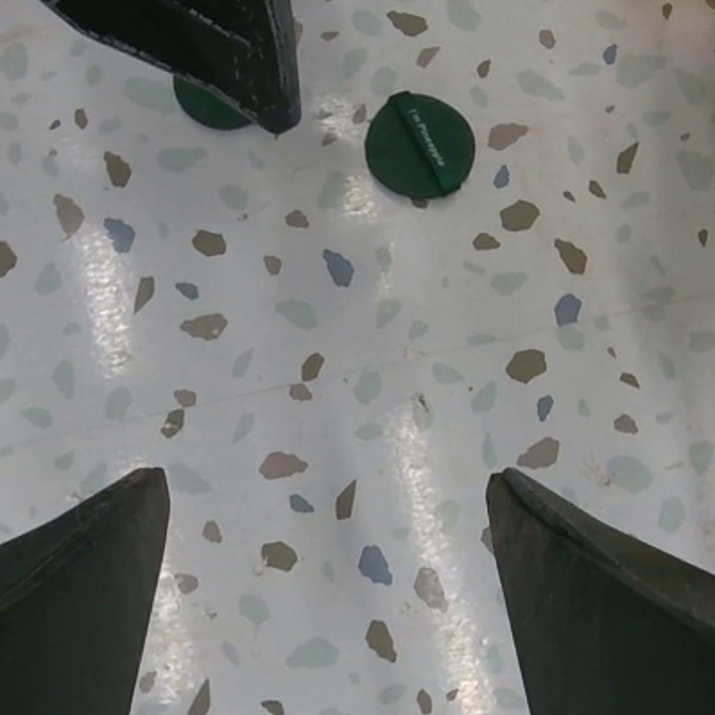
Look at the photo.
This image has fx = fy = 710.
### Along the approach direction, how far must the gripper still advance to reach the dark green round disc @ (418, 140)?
about 21.6 cm

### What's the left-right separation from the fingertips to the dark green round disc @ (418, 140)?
right 4.1 cm

